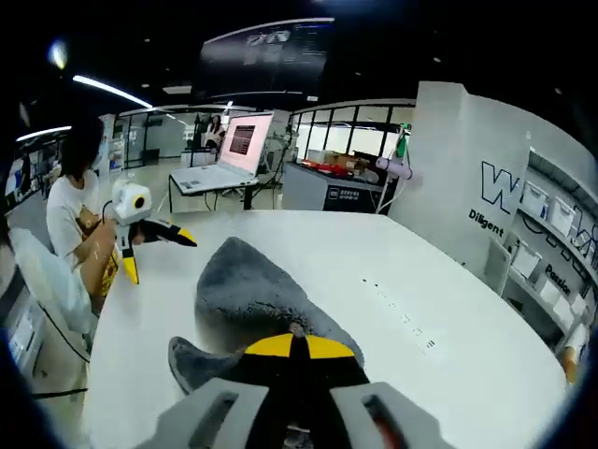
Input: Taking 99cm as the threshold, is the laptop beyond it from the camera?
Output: Nope
